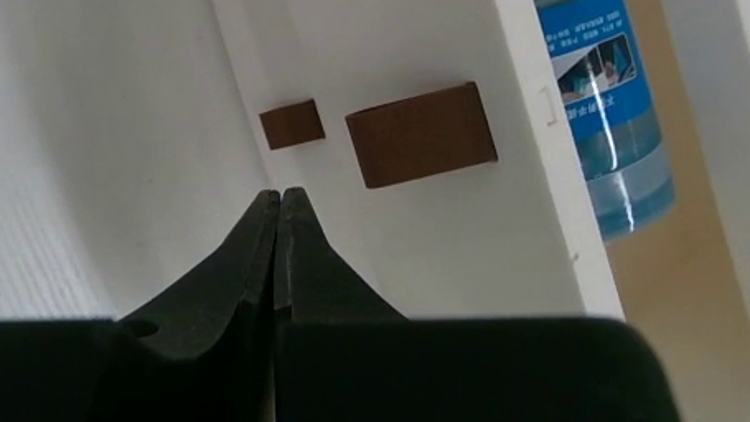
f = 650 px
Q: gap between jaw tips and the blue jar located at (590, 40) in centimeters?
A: It measures 9.0 centimetres.
